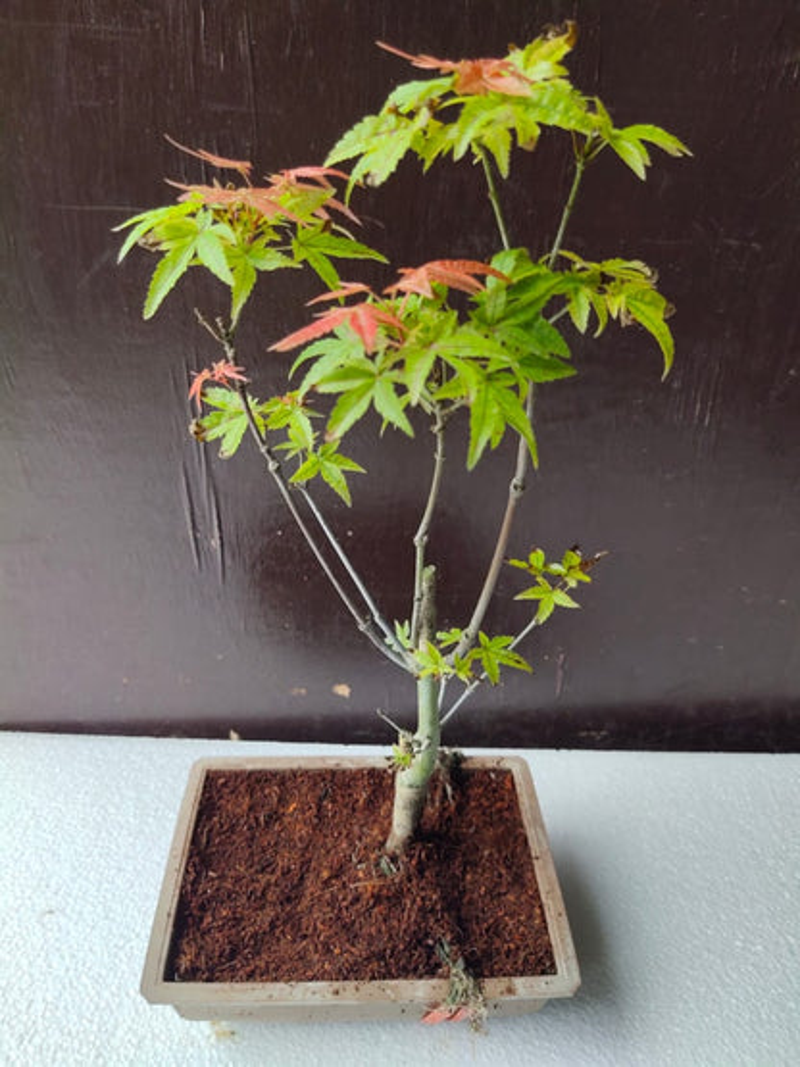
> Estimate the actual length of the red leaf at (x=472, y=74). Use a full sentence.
The length of the red leaf at (x=472, y=74) is about 6.0 centimetres.
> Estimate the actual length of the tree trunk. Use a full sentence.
The length of the tree trunk is about 15.7 centimetres.
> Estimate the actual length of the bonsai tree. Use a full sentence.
The length of the bonsai tree is about 33.5 centimetres.
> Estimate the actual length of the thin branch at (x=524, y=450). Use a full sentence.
The length of the thin branch at (x=524, y=450) is about 25.1 centimetres.
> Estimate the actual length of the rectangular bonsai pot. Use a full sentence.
The length of the rectangular bonsai pot is about 21.4 centimetres.
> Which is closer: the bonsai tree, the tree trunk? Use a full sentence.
Of the bonsai tree and the tree trunk, the one in front from the camera's view is the bonsai tree.
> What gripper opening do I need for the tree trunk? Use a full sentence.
The true width of the tree trunk is 1.3 centimetres.
